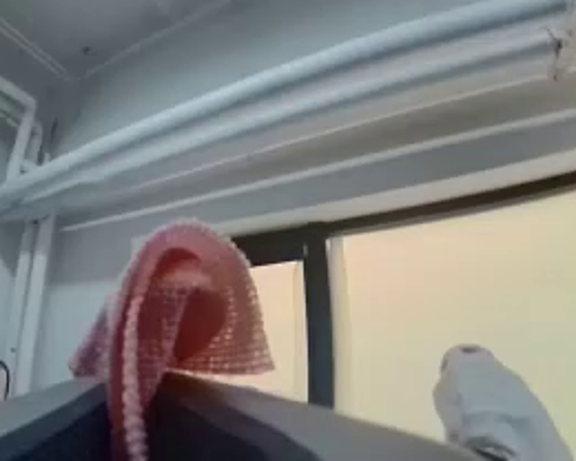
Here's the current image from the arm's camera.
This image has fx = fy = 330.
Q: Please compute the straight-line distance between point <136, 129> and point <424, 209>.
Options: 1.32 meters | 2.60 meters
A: 1.32 meters
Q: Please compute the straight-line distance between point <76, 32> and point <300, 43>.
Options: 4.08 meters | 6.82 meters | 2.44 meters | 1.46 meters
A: 1.46 meters
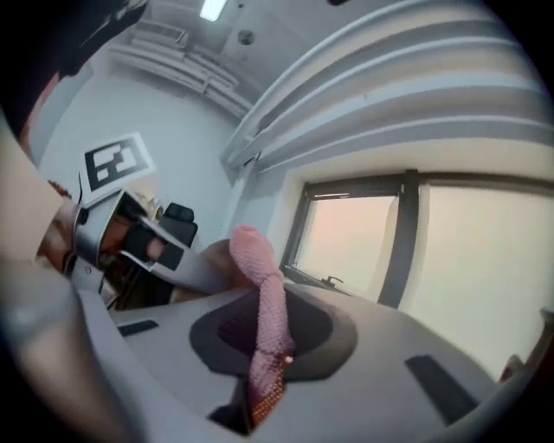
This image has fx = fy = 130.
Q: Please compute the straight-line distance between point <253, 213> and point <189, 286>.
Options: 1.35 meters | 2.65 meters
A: 1.35 meters
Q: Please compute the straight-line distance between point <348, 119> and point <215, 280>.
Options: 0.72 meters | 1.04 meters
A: 1.04 meters
